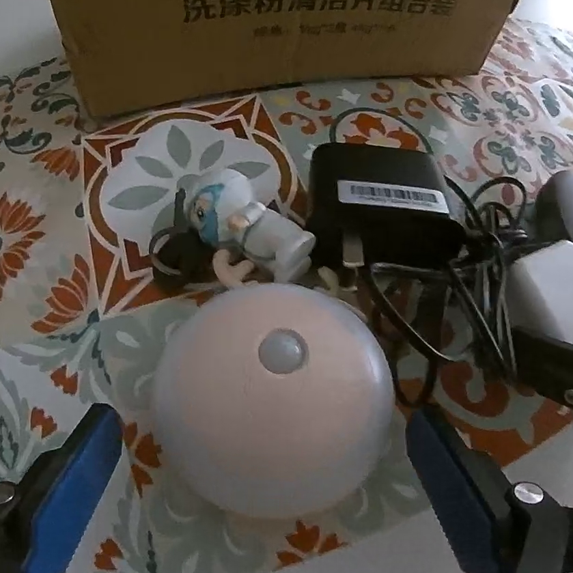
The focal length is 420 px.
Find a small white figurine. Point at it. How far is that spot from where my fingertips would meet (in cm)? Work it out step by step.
Where the fingertips would meet: pixel (263, 406), depth ≈ 13.1 cm
Small white figurine: pixel (225, 210), depth ≈ 13.8 cm
Ahead = object depth - fingertip depth = 13.8 - 13.1 = 0.7 cm
Right of the fingertips ≈ -1.3 cm
Down from the fingertips ≈ -6.4 cm
Straight-line distance = √(ahead² + right² + down²) = √(0.7² + (-1.3)² + (-6.4)²) = 6.6 cm
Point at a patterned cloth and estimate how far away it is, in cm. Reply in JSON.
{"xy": [8, 302], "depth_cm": 14.7}
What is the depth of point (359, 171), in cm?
14.0
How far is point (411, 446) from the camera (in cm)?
11.0
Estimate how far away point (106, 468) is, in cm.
10.0
